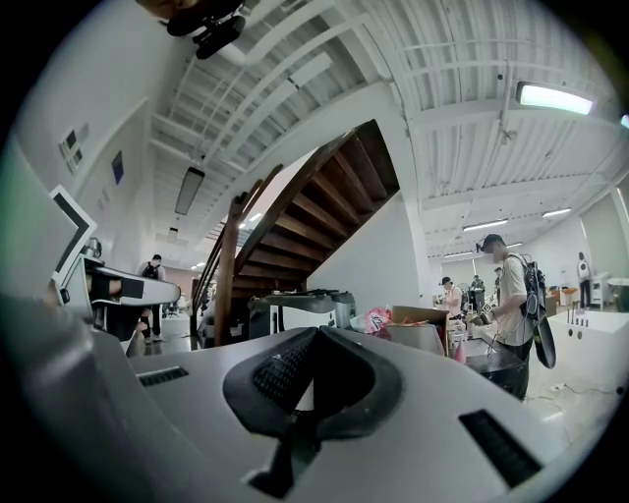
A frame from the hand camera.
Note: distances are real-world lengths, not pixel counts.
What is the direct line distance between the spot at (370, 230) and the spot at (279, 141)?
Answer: Close to 1.80 m.
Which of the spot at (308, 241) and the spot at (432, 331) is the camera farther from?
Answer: The spot at (308, 241) is further.
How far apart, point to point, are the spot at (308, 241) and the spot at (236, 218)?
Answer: Approximately 1.12 m.
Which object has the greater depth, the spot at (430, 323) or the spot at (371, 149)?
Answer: The spot at (371, 149) is more distant.
